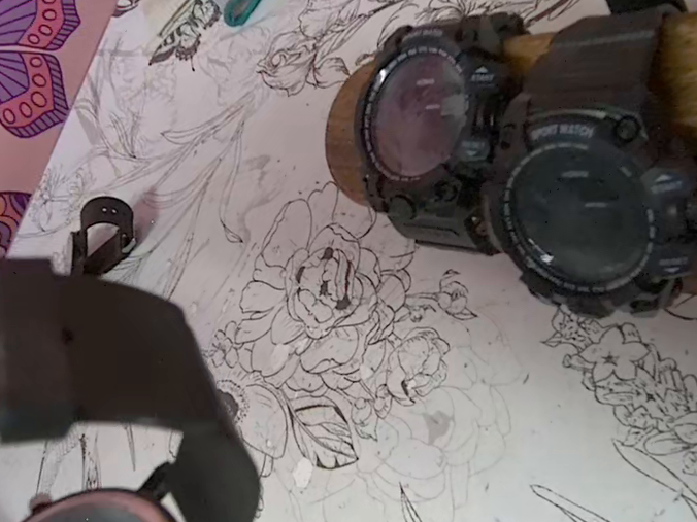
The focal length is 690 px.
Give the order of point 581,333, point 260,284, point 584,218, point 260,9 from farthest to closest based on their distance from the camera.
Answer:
point 260,9, point 260,284, point 581,333, point 584,218

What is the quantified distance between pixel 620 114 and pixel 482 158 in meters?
0.041

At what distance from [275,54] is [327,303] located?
171 mm

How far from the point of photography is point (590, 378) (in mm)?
249

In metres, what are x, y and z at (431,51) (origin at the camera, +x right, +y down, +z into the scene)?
(0.024, -0.057, 0.204)

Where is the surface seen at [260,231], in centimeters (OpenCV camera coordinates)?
(-5.0, -1.6, 38.7)

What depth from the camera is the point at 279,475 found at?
0.323m

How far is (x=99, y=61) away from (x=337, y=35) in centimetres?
28.4

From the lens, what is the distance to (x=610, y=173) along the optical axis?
0.161 m

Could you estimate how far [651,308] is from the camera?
173 mm

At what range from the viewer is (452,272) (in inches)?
11.81

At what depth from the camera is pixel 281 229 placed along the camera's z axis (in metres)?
0.377

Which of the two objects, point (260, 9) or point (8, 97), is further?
point (8, 97)

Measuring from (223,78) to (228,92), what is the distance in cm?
1.5

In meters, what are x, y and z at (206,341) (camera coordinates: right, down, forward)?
(-0.079, 0.041, 0.385)

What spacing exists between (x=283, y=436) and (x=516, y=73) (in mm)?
200

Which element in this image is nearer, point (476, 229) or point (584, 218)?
point (584, 218)

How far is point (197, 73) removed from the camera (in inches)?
19.06

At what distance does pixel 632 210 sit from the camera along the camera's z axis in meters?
0.162

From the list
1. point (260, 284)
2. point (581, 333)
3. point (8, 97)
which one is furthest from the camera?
point (8, 97)

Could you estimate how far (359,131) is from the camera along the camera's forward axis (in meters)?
0.218

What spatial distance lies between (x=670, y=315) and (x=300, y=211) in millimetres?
195

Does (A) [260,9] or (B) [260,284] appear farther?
(A) [260,9]
